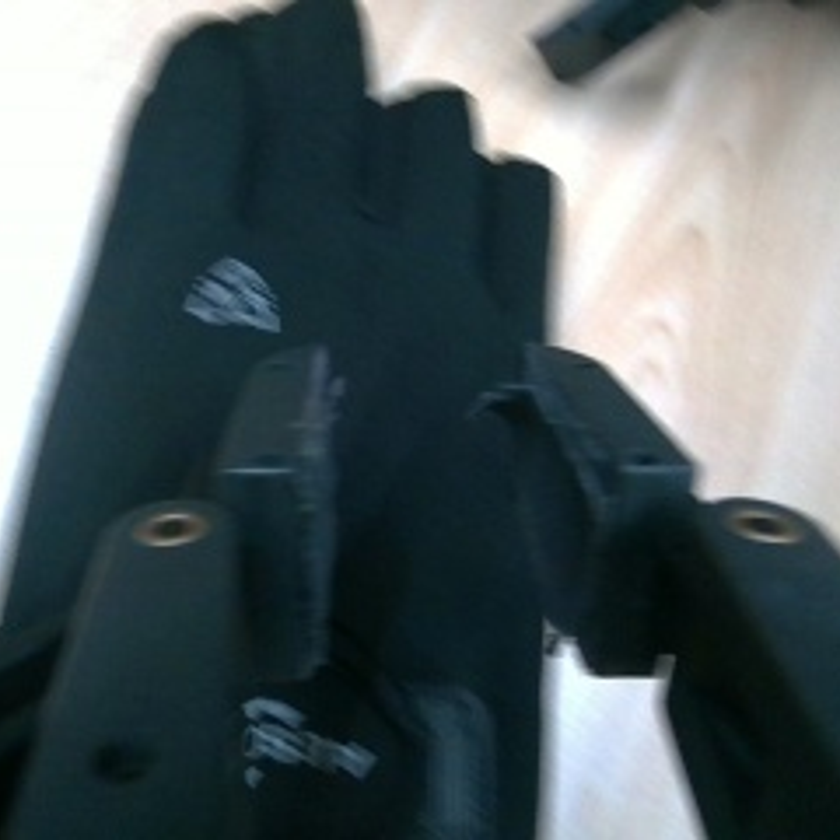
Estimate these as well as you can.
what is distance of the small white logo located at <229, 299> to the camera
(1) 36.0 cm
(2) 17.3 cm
2
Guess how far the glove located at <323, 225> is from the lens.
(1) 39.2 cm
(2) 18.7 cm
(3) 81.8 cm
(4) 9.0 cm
2
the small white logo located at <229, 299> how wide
1.8 cm
